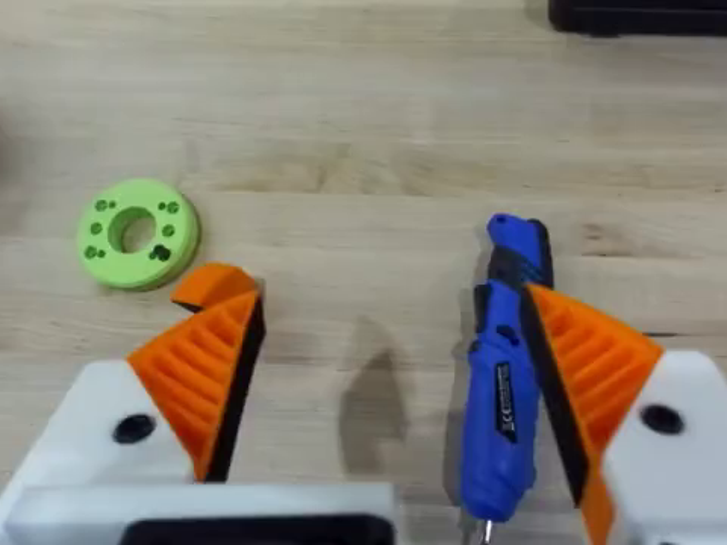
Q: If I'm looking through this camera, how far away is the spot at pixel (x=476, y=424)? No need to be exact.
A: 35 cm, roughly.
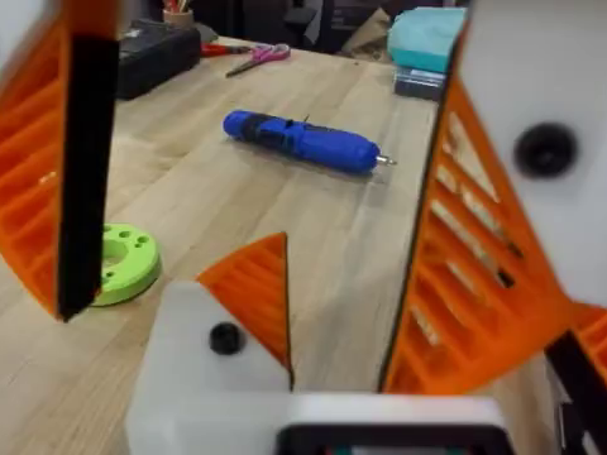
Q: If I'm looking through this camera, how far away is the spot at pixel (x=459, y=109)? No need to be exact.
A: 11 cm, roughly.
